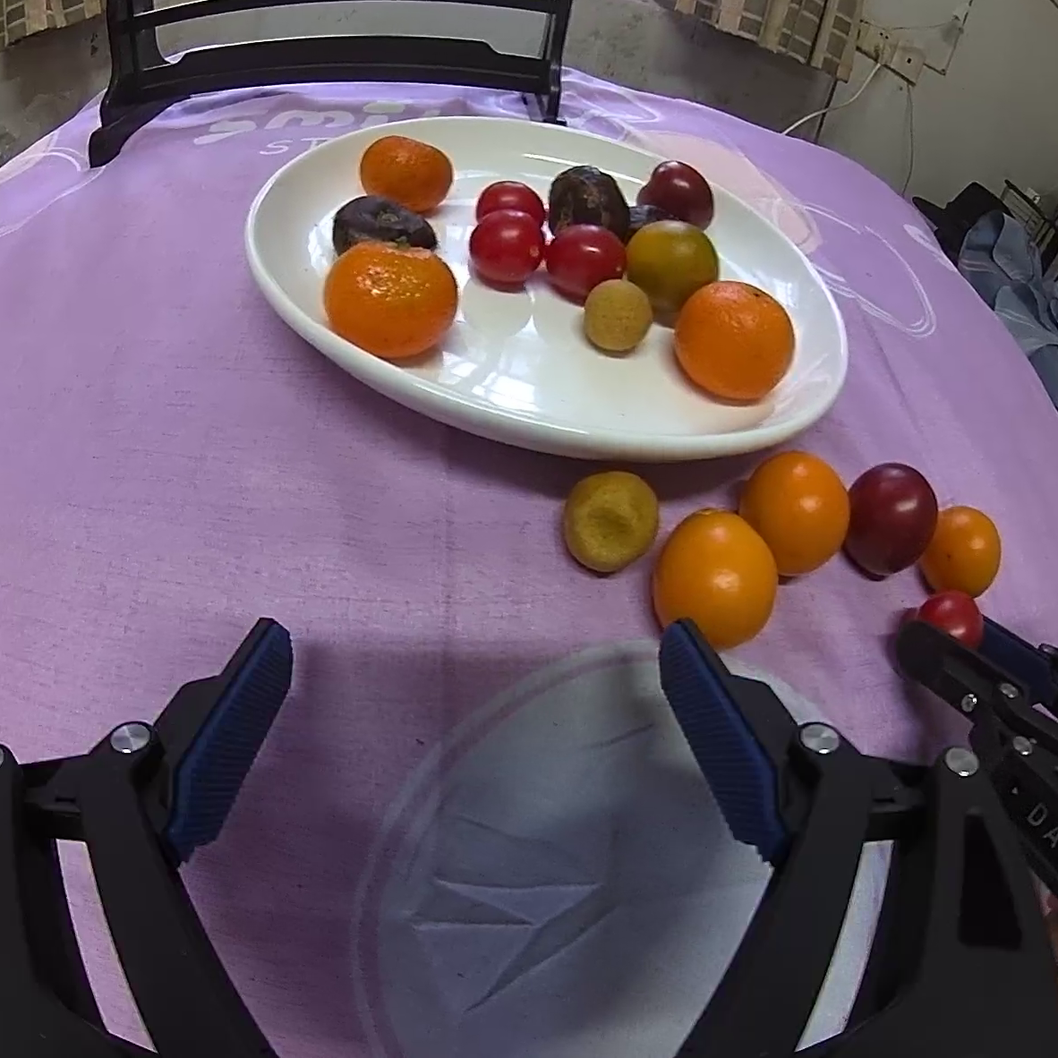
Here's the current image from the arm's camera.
Query: How wide does the hand have to open to take the small yellow fruit?
A: 88 mm
B: 162 mm
C: 47 mm
D: 26 mm
Result: D: 26 mm
Query: Depth to the dark plum, please.
A: 231 mm
B: 144 mm
C: 371 mm
D: 596 mm
Result: B: 144 mm
